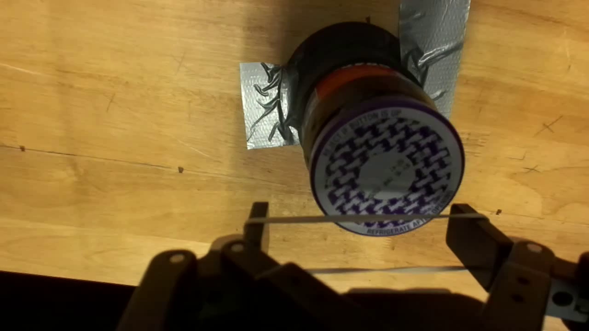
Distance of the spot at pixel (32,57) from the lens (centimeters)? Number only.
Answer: 25.4
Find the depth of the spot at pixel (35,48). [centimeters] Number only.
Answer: 25.1
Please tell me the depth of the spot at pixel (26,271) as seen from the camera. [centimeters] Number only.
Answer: 35.0
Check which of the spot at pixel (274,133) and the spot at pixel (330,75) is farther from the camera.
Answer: spot at pixel (274,133)
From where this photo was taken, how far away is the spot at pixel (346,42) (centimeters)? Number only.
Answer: 22.5
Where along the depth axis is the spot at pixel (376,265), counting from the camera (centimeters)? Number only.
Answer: 34.7
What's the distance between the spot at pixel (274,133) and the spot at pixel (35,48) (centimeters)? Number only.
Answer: 18.8
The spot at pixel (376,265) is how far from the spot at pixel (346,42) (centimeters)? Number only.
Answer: 22.6
